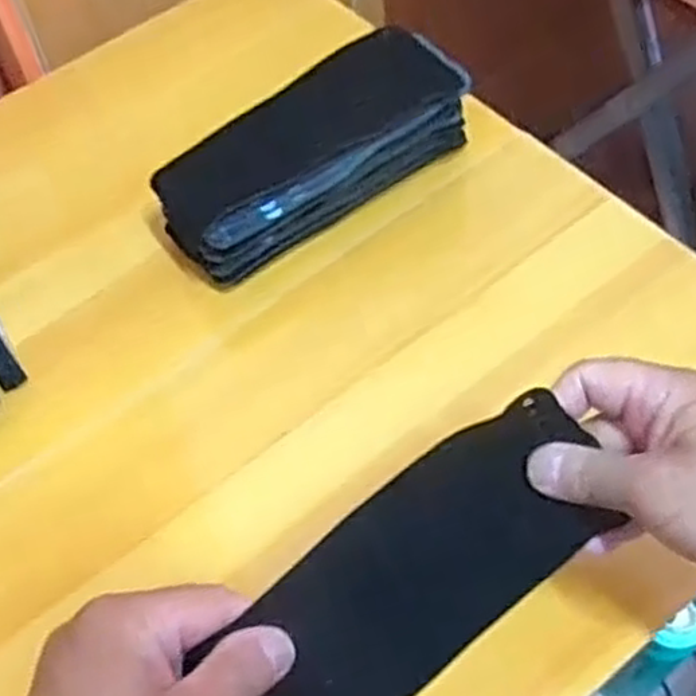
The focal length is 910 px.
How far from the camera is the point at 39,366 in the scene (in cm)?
55.8

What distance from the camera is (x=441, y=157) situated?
639 millimetres

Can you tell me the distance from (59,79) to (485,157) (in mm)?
317

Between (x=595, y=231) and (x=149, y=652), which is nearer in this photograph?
(x=149, y=652)

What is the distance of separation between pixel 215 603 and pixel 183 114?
0.463 meters

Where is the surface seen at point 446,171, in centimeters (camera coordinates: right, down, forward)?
(6.8, -12.1, 63.6)

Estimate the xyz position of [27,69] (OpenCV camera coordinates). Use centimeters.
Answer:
(-29.5, -25.6, 84.6)

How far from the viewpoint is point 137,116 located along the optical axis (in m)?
0.700

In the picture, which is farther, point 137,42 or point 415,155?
point 137,42

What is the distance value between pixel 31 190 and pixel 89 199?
43 millimetres

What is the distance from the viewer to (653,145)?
36.66 inches

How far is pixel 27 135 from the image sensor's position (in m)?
0.682

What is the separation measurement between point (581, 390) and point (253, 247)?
0.820ft

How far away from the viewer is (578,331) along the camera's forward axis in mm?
573

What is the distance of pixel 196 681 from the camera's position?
1.042 ft

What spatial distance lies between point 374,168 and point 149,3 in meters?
0.355

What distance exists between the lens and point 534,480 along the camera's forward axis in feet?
1.316

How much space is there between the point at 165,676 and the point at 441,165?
42.5 centimetres

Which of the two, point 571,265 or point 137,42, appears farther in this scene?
point 137,42

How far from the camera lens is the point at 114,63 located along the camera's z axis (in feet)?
2.242

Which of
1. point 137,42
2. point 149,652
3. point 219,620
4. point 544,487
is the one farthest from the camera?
point 137,42

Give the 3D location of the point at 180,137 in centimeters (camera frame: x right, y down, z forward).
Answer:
(-13.0, -16.2, 71.2)

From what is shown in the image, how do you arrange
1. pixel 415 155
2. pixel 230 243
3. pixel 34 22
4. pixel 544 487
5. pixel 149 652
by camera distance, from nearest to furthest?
pixel 149 652 → pixel 544 487 → pixel 230 243 → pixel 415 155 → pixel 34 22
